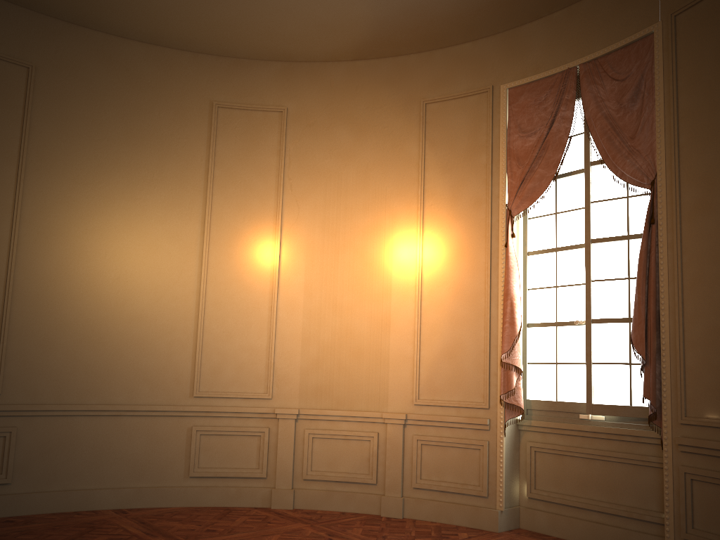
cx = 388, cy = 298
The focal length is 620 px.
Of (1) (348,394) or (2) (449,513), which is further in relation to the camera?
(1) (348,394)

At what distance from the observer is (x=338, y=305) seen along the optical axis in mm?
5817

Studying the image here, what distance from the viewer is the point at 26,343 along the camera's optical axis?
17.0 ft

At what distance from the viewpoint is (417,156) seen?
19.0ft

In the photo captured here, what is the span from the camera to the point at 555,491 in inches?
196

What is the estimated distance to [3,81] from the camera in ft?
17.1

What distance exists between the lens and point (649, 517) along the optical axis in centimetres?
436

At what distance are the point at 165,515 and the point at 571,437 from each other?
3389 millimetres

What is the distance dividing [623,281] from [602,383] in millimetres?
778

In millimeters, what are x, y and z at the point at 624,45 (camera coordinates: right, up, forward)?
(1762, 1898, 4670)

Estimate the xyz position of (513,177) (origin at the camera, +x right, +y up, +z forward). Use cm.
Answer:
(106, 103, 529)

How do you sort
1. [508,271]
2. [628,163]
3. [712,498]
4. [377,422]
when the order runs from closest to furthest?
[712,498], [628,163], [508,271], [377,422]

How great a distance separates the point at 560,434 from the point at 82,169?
185 inches

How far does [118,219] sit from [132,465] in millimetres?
2197

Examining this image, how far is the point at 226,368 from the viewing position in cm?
577

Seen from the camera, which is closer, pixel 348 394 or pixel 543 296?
pixel 543 296

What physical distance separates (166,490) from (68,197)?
272 cm

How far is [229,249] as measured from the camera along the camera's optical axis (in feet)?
19.3

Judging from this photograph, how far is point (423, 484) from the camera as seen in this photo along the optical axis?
5.35 meters

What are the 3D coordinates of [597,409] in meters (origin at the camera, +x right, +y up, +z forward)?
(1.55, -0.82, 4.64)

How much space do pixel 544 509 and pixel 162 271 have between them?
12.9 feet

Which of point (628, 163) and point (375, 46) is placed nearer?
point (628, 163)

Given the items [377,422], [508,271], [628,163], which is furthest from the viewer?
[377,422]
